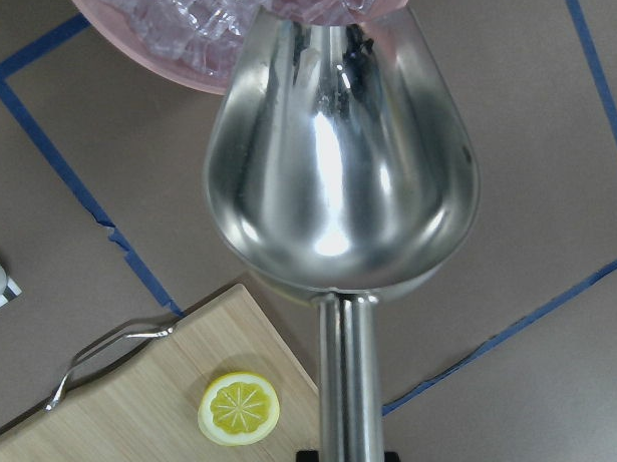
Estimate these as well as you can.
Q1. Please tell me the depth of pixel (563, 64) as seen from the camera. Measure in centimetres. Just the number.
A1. 37.4

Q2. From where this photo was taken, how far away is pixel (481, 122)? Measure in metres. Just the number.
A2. 0.375

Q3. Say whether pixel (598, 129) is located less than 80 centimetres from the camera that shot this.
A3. Yes.

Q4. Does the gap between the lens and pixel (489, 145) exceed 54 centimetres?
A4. No.

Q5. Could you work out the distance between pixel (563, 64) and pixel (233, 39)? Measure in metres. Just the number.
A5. 0.271

